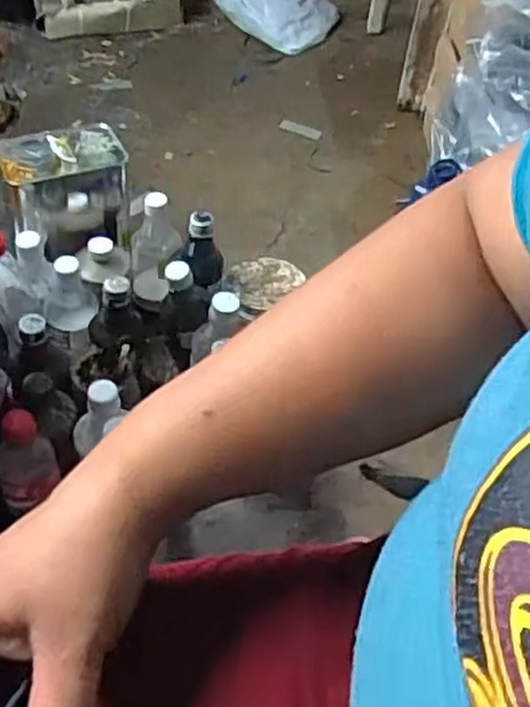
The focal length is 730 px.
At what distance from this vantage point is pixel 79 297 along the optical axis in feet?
2.88

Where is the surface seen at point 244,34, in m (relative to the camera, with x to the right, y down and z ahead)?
(-0.045, -0.729, 1.607)

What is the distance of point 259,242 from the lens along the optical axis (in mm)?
1212

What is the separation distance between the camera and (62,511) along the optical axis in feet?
0.98

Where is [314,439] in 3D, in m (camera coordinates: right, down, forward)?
(0.020, 0.035, 0.318)

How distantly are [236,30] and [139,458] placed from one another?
5.061ft

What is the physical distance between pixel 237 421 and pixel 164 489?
1.57 inches

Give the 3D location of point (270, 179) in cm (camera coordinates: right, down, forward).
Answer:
(1.0, -30.6, 126.9)

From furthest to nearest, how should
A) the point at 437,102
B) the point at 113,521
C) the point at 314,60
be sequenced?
the point at 314,60 > the point at 437,102 > the point at 113,521

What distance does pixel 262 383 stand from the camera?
302 millimetres

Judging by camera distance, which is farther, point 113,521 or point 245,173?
point 245,173

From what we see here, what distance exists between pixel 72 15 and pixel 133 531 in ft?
4.92

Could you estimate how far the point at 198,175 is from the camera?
4.046ft

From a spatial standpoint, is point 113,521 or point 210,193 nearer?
point 113,521

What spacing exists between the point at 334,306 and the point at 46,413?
52.3cm

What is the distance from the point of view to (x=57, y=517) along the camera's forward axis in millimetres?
298

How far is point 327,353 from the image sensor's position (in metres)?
0.30

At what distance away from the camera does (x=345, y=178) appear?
1.31m

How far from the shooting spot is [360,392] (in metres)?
0.31

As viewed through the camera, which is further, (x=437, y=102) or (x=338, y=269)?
(x=437, y=102)

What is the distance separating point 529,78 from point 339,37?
0.98 metres

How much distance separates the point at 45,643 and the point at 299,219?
994 mm

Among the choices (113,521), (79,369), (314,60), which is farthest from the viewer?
(314,60)
